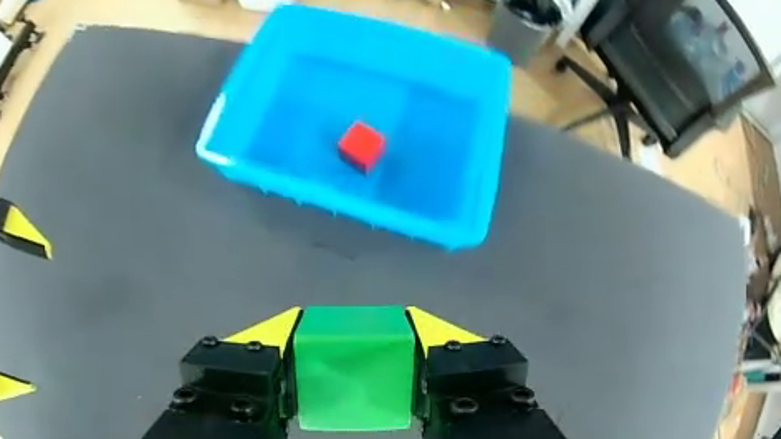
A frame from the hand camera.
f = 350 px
Q1. For this photo, is the green cube near column 351, row 371 or the blue box near column 232, row 139 closer to the camera?
A1. The green cube

Q2. How broad is the red cube near column 359, row 146?
A2. Approximately 0.035 meters

